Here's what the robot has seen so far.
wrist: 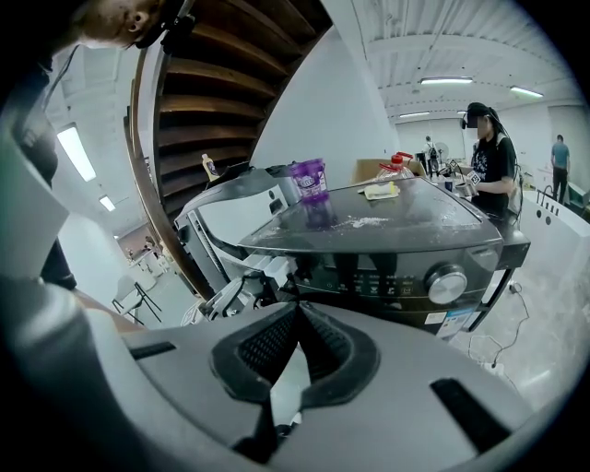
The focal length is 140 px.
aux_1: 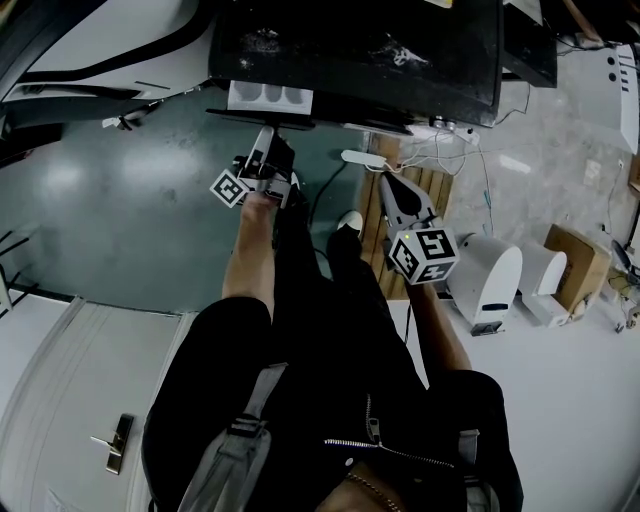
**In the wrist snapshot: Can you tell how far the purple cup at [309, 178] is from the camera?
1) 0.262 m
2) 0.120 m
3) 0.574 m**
3) 0.574 m

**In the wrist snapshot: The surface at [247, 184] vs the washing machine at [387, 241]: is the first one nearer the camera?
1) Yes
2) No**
2) No

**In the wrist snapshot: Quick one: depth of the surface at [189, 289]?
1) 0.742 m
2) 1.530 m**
2) 1.530 m

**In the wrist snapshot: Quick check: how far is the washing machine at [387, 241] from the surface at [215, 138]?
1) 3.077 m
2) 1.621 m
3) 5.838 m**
2) 1.621 m

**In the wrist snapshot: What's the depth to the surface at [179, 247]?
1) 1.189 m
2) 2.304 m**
1) 1.189 m

